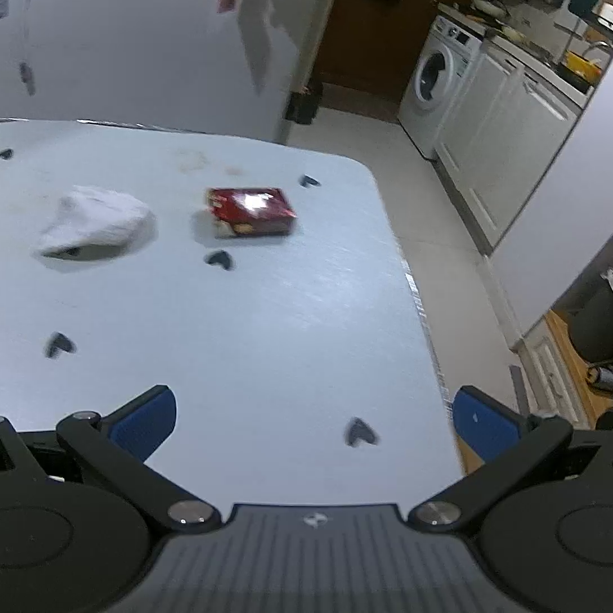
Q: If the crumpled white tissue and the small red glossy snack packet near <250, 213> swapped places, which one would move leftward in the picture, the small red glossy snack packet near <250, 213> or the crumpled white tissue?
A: the small red glossy snack packet
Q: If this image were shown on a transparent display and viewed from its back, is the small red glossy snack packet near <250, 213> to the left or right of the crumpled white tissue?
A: left
